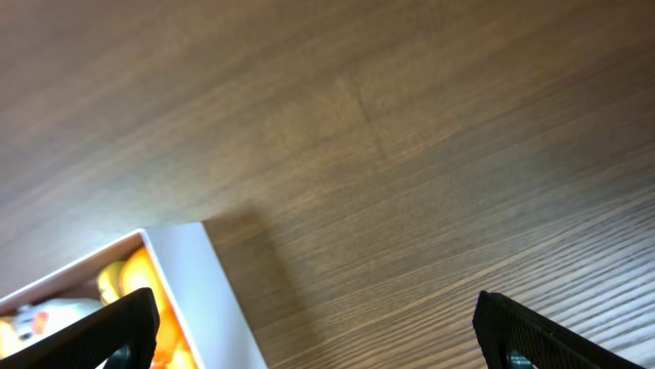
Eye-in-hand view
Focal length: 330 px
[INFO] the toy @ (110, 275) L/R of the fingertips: left
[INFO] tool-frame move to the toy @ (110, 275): left by 19.0 cm, down by 12.2 cm, forward by 15.7 cm
